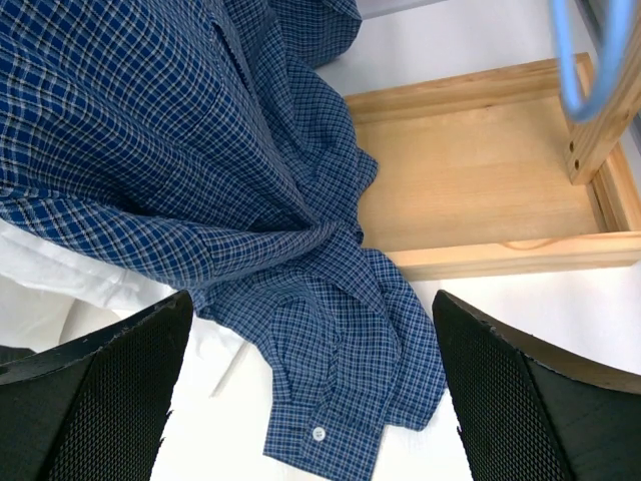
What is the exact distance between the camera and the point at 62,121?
0.15m

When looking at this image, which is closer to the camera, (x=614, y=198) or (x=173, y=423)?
(x=614, y=198)

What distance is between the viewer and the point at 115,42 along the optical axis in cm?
17.5

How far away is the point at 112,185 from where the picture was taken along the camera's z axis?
0.661 ft

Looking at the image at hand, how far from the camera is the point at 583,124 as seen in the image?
0.39m

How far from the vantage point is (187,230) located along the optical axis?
20.8 centimetres

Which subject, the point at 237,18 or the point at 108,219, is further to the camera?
the point at 237,18

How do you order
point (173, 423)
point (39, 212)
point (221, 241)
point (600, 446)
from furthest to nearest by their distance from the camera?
point (173, 423)
point (221, 241)
point (39, 212)
point (600, 446)

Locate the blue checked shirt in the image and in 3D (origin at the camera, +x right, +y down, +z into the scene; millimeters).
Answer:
(200,149), at (-76, -60, 250)

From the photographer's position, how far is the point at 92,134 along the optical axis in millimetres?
169

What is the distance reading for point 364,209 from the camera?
476 mm

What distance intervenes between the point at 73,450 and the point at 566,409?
94 millimetres

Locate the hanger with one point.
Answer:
(568, 69)

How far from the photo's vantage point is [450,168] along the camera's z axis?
46.9 centimetres

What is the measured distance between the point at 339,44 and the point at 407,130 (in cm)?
16.4

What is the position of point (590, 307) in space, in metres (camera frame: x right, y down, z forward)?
(0.263, 0.062, 0.378)

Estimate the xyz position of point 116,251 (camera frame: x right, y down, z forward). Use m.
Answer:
(-0.090, 0.003, 0.172)

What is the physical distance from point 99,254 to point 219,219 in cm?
13.6

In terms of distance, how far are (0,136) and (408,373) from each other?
14.15 inches
